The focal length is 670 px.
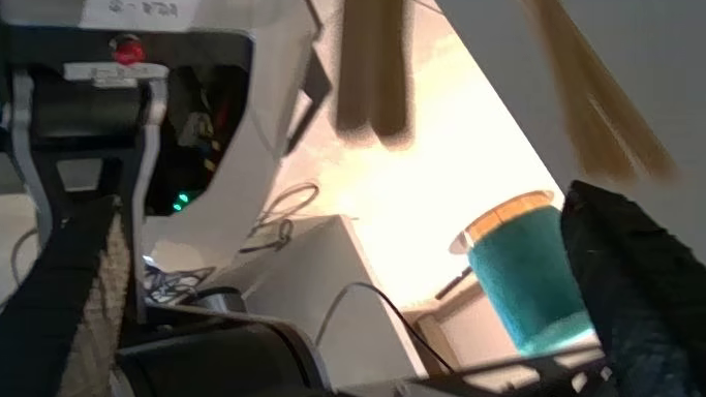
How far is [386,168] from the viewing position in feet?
5.148

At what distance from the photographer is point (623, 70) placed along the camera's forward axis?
19.1 cm

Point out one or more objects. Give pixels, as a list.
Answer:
- chopsticks (556, 25)

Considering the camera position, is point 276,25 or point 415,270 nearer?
point 276,25

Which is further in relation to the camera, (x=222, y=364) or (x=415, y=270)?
(x=415, y=270)

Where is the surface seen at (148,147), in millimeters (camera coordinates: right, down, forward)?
(-244, -60, 777)

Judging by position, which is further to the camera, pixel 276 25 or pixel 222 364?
pixel 276 25

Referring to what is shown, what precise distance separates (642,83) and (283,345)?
406 mm

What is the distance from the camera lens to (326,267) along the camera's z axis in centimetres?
162.1

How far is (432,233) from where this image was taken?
2021mm

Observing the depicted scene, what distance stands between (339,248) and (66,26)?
1.095 m

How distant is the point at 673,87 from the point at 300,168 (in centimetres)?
124.6

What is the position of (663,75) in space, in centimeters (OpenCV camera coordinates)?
(7.9, -3.1, 18.4)

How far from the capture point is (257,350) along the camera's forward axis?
53.0 cm

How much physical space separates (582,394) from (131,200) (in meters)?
0.528

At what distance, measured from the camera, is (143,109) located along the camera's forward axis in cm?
75.1

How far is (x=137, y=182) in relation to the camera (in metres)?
0.786

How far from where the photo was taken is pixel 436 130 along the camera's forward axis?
5.021 feet
